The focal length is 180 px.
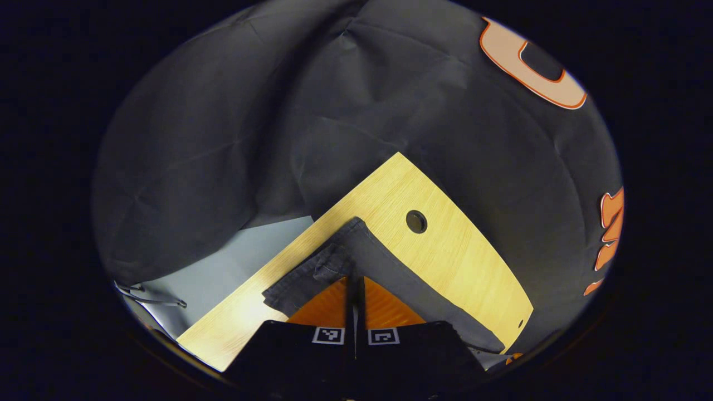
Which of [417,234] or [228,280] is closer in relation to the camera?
[417,234]

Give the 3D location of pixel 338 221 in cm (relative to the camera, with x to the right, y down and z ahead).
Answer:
(-2.9, 3.3, 29.7)

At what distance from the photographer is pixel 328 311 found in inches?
3.47

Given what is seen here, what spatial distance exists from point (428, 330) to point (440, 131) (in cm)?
46.1

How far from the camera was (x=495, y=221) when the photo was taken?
15.64 inches

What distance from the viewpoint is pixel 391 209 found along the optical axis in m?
0.358

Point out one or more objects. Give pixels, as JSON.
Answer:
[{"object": "pale wooden table", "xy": [463, 251]}, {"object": "dark grey denim jeans", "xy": [384, 267]}]

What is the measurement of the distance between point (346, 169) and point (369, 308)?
1.894 ft

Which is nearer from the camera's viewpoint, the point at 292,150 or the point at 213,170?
the point at 213,170

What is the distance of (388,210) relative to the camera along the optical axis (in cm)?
35.3

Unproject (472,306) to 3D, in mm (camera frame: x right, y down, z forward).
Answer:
(292, 288, 303)

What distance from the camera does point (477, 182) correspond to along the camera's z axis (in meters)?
0.390

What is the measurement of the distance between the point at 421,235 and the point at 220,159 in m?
0.569

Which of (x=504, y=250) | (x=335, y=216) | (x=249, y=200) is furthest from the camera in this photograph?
(x=249, y=200)

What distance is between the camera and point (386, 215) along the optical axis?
0.345m

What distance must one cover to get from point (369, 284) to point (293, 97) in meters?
0.495

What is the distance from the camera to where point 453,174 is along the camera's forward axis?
43.4 centimetres

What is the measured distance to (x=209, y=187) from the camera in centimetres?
42.7
